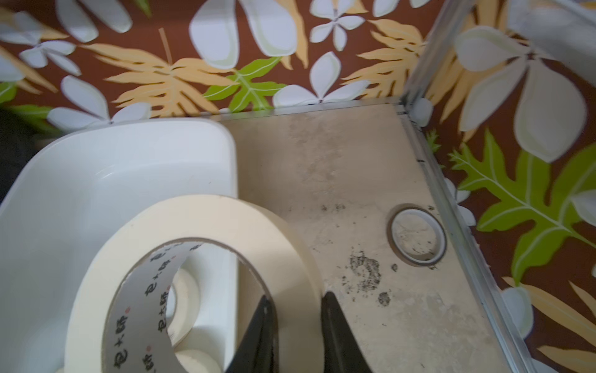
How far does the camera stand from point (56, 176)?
349 millimetres

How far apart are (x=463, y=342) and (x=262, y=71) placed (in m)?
0.547

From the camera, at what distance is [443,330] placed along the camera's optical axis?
0.301 meters

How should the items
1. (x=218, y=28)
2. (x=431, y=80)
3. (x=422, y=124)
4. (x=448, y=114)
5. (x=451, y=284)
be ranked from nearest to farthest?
(x=451, y=284) < (x=218, y=28) < (x=448, y=114) < (x=431, y=80) < (x=422, y=124)

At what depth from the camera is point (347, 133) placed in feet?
1.504

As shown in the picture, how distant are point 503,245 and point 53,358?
0.696 m

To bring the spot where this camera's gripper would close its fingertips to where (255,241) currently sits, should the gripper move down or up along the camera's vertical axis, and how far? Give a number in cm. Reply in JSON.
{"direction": "up", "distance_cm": 2.8}

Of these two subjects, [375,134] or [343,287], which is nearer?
[343,287]

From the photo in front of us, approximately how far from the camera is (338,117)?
1.578 ft

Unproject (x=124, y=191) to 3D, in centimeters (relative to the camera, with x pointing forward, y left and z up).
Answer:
(39.7, 32.7, -0.8)

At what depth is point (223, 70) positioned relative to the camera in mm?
426

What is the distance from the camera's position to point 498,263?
36.0cm

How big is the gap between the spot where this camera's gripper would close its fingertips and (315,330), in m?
0.014

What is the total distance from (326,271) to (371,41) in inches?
16.41

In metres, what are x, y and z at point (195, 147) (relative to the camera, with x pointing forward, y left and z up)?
(0.399, 0.193, 0.069)

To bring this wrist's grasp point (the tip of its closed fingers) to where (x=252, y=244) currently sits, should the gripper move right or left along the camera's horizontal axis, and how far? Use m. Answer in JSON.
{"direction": "left", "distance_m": 0.020}

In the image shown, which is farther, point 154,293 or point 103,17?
point 103,17

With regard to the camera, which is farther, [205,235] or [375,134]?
[375,134]

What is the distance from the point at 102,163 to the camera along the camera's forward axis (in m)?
0.392

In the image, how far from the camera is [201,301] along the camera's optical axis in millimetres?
317

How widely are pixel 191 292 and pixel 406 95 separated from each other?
59.5 cm

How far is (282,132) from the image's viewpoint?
46.1 centimetres

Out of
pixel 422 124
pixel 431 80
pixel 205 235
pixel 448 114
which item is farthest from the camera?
pixel 422 124

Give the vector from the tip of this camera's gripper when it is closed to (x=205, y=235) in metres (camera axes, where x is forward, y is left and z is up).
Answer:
(0.001, 0.042, 0.030)

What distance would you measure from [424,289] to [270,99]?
0.464m

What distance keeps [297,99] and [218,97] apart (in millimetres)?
183

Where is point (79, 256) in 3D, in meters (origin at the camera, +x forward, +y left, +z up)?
(0.347, 0.361, -0.109)
